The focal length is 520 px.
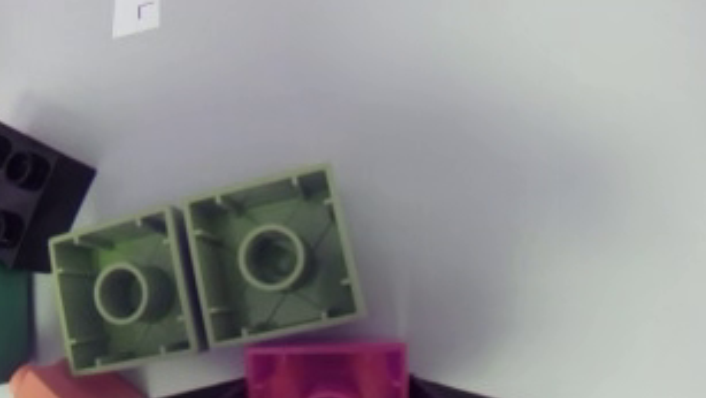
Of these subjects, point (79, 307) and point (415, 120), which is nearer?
point (79, 307)

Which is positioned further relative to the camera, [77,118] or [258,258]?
[77,118]

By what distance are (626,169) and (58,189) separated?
0.475 ft

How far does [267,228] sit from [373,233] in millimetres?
30

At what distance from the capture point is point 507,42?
0.433 feet

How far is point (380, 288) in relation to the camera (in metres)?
0.12

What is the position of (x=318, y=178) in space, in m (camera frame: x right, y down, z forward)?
(-0.007, -0.004, 0.106)

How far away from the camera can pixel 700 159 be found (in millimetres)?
125

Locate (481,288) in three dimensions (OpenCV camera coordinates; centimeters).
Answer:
(3.1, 2.1, 12.0)

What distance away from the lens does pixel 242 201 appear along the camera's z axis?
108 millimetres

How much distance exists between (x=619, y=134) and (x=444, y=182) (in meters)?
0.05

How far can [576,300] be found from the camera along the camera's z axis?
0.12m

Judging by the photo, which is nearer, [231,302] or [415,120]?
[231,302]

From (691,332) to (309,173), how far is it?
0.11m

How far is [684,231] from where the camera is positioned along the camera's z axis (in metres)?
0.12

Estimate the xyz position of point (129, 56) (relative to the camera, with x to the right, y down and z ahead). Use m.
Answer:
(-0.063, -0.042, 0.136)

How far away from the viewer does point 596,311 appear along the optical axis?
0.12 m

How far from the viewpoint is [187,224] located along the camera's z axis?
10.2 cm

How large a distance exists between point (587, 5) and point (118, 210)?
142 mm

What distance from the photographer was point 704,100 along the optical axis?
128 mm

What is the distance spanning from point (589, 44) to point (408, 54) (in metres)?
0.05
